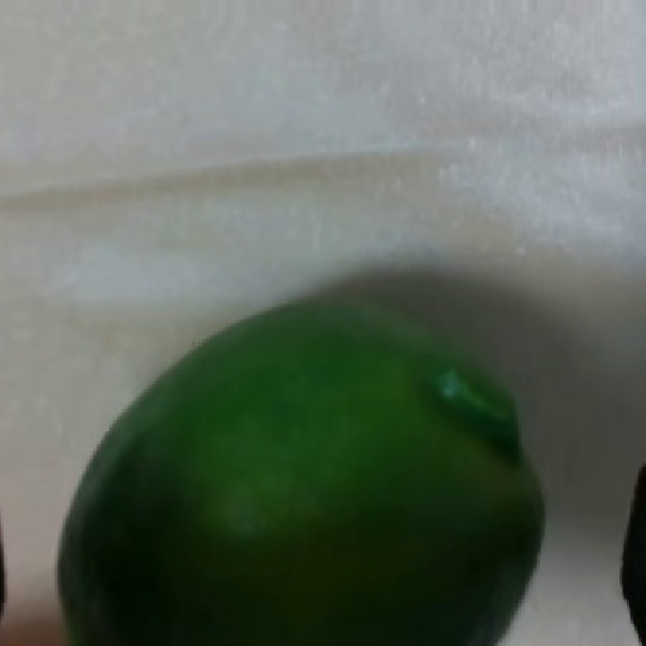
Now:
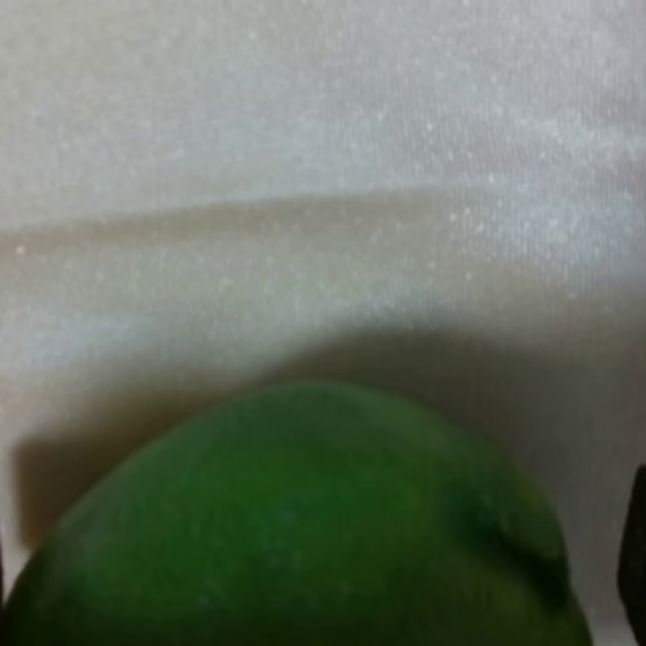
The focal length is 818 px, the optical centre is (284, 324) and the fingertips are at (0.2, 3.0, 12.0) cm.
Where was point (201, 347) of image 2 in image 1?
[237, 283]
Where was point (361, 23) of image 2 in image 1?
[367, 17]
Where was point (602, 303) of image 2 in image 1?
[564, 246]
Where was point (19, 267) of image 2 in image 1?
[93, 214]
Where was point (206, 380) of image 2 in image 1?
[240, 310]
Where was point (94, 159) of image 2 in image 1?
[155, 127]
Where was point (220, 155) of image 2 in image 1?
[255, 123]
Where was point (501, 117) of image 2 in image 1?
[480, 91]
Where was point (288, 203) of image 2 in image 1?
[309, 162]
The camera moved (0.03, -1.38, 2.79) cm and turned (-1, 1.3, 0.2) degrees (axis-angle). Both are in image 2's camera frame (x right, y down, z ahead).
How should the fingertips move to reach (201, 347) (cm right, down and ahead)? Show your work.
Match in image 1: (237, 283)
Lens distortion: small
With the camera's turn undone = (237, 283) rotated by (1, -1.3, -0.2) degrees = (218, 269)
Parallax in y = 269 - 347 = -78 px
Pixels from centre = 269 - 324 = -55 px
Depth = (focal length * move down - pixels from centre * move ahead) / parallax = (818 * (-1.38) - (-55) * 2.79) / (-78) = (-1128.84 - (-153.45)) / (-78) = -975.39 / (-78) = 12.5 cm
Right of the camera = (x - centre x) * depth / focal length = (201 - 284) * 12.5 / 818 = -1.3 cm
Down from the camera = (y - centre y) * depth / focal length = (347 - 324) * 12.5 / 818 = 0.4 cm
Offset = (right, down, depth) - fingertips = (-1.3, 0.4, 12.5) - (0.2, 3.0, 12.0) = (-1.5, -2.6, 0.5) cm
If I closed now, would that point be between the fingertips? no
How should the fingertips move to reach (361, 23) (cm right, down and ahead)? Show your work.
Match in image 1: (367, 17)
Lens distortion: small, but the shift is too small to rely on once the turn is undone
Estimated depth ≈ 10.9 cm
Right of the camera = (x - centre x) * depth / focal length = (361 - 284) * 10.9 / 818 = 1.0 cm
Down from the camera = (y - centre y) * depth / focal length = (23 - 324) * 10.9 / 818 = -4.0 cm
Offset = (right, down, depth) - fingertips = (1.0, -4.0, 10.9) - (0.2, 3.0, 12.0) = (0.8, -7.0, -1.1) cm
If I closed now, would that point be between the fingertips? no
